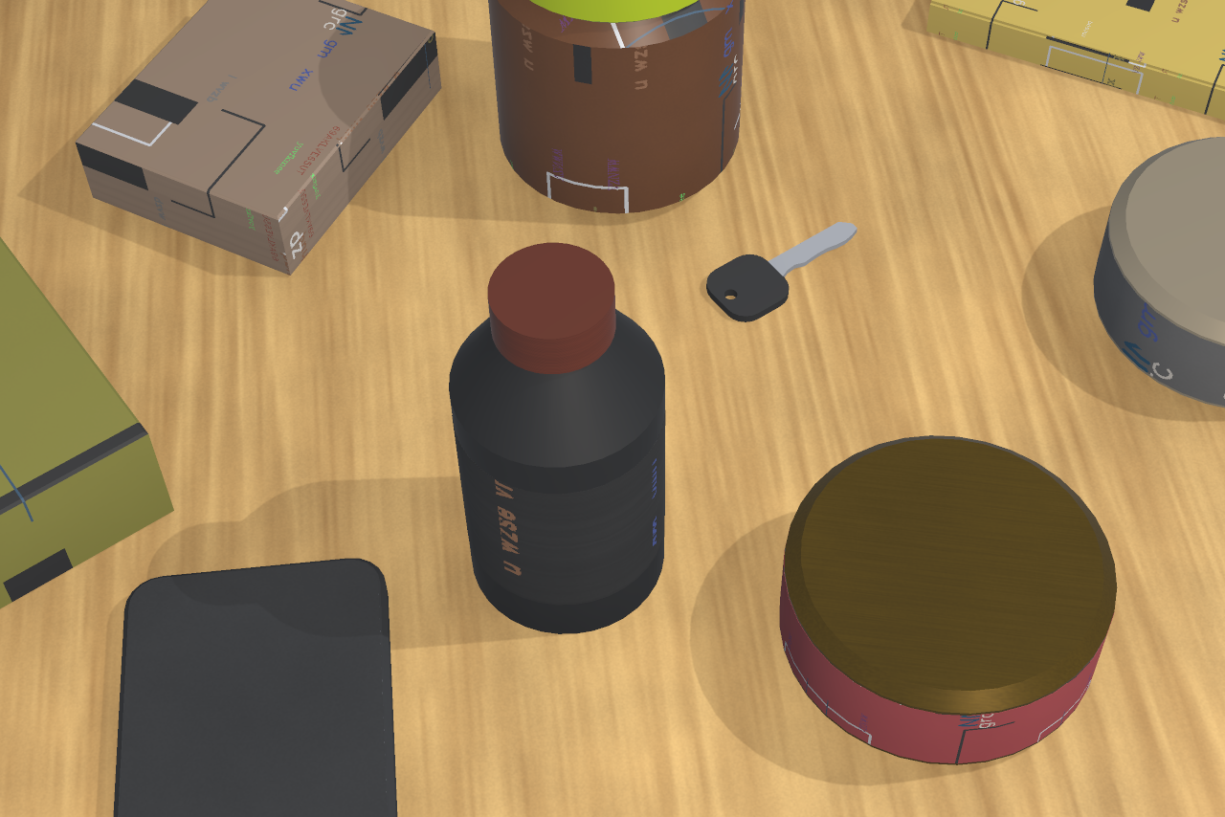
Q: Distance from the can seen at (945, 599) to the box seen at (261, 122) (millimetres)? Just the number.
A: 266
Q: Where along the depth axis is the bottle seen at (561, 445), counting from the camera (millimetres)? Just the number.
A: 477
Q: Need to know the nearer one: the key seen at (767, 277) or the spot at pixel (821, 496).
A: spot at pixel (821, 496)
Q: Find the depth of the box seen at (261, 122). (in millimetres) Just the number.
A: 624
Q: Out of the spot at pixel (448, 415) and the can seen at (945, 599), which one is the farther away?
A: spot at pixel (448, 415)
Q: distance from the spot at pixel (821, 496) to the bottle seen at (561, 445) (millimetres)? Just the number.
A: 83
